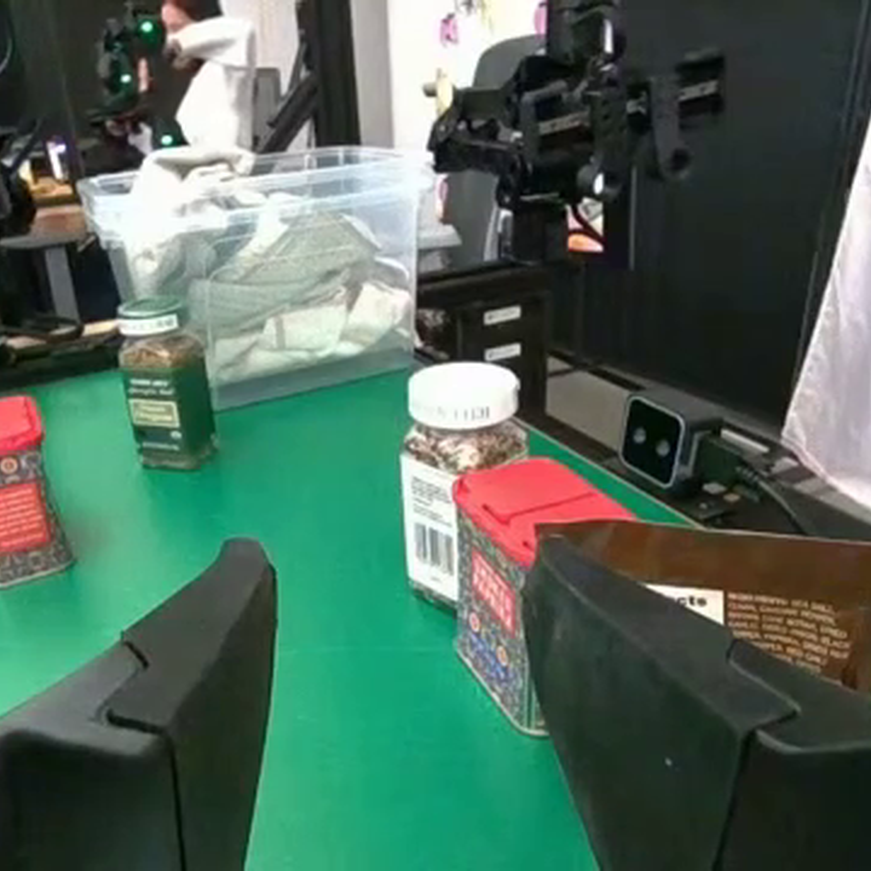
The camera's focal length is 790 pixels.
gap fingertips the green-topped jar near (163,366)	434 millimeters
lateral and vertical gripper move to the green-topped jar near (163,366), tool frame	left by 118 millimeters, down by 74 millimeters
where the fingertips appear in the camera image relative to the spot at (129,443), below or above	below
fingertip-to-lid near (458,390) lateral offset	right by 49 millimeters
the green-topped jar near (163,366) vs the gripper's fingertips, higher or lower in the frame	higher
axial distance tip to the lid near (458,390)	240 millimeters
